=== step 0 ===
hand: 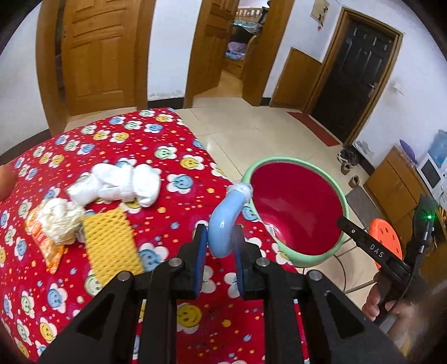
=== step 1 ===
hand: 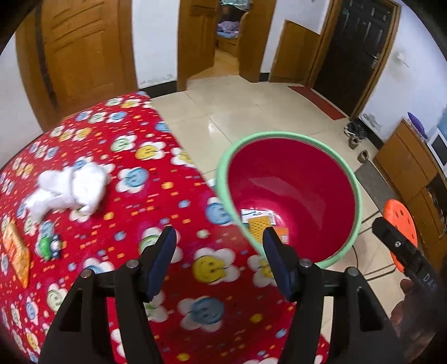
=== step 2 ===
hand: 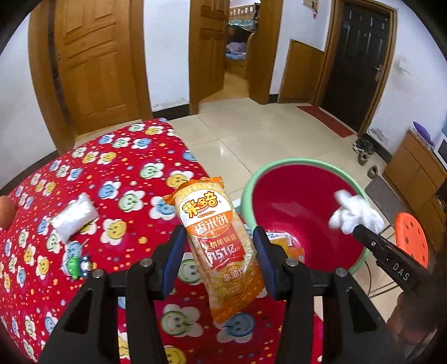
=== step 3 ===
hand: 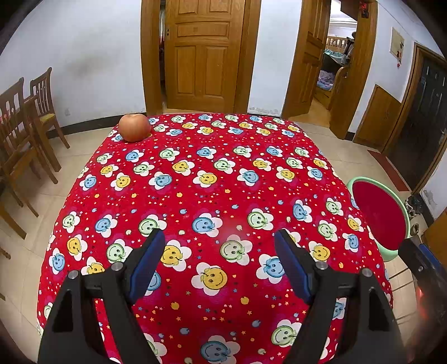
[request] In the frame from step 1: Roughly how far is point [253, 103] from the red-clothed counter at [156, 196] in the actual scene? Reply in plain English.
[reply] From point [253, 103] to the red-clothed counter at [156, 196] it is 58.6 inches.
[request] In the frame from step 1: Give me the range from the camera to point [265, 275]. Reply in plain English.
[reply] The depth of point [265, 275] is 5.4 inches.
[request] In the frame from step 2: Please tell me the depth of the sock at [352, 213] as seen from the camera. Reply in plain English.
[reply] The range from the camera to the sock at [352, 213] is 6.2 inches.
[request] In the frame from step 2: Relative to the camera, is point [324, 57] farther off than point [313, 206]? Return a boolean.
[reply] true
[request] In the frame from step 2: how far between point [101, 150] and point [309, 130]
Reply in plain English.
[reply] The real-world distance between point [101, 150] and point [309, 130] is approximately 69.3 inches.
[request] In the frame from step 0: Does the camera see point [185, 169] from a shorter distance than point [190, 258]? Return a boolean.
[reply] false
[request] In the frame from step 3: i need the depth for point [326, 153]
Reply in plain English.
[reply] Along the camera's viewing axis, point [326, 153] is 56.6 inches out.
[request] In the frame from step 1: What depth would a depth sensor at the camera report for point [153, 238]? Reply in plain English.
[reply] Point [153, 238] lies at roughly 5.8 inches from the camera.
